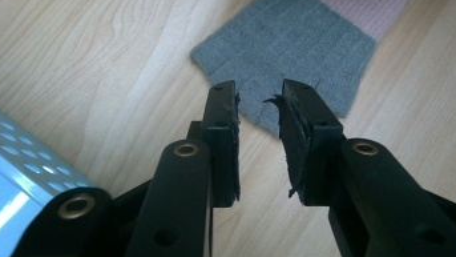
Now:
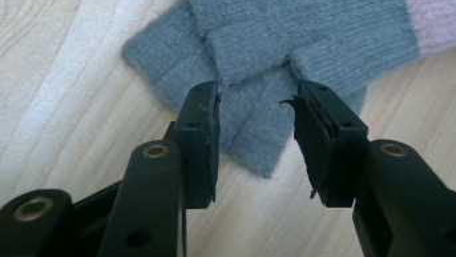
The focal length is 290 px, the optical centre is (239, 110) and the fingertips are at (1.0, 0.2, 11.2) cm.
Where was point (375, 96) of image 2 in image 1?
[366, 89]
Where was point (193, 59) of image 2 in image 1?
[235, 59]
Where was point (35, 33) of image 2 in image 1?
[137, 44]
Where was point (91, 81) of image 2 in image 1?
[169, 73]
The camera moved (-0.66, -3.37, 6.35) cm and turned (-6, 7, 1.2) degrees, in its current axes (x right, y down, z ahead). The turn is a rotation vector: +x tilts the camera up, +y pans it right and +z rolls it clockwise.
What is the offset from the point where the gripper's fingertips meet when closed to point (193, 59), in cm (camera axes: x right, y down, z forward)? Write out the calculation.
Match in image 1: (235, 59)
Lens distortion: small
Corrected for the turn = (235, 59) rotated by (6, -7, -1.2) degrees = (197, 27)
Disparity in y = 27 - 59 = -32 px
Pixels from centre = 27 - 110 = -83 px
Depth = (focal length * move down - pixels from centre * move ahead) / disparity = (290 * (-3.37) - (-83) * 6.35) / (-32) = (-977.3 - (-527.05)) / (-32) = -450.25 / (-32) = 14.1 cm
Right of the camera = (x - centre x) * depth / focal length = (193 - 239) * 14.1 / 290 = -2.2 cm
Down from the camera = (y - centre y) * depth / focal length = (59 - 110) * 14.1 / 290 = -2.5 cm
From the fingertips = (right, down, depth) - fingertips = (-2.2, -2.5, 14.1) - (1.0, 0.2, 11.2) = (-3.2, -2.7, 2.9) cm
Between the fingers? no
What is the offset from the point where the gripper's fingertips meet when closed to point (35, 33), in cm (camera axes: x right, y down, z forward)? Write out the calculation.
Match in image 1: (137, 44)
Lens distortion: small
Corrected for the turn = (137, 44) rotated by (6, -7, -1.2) degrees = (89, 9)
Disparity in x = 89 - 35 = 54 px
Pixels from centre = 89 - 239 = -150 px
Depth = (focal length * move right - pixels from centre * move ahead) / disparity = (290 * (-0.66) - (-150) * 6.35) / 54 = (-191.4 - (-952.5)) / 54 = 761.1 / 54 = 14.1 cm
Right of the camera ≈ -10.1 cm
Down from the camera ≈ -3.8 cm
From the fingertips = (right, down, depth) - fingertips = (-10.1, -3.8, 14.1) - (1.0, 0.2, 11.2) = (-11.1, -4.0, 2.9) cm
Between the fingers? no
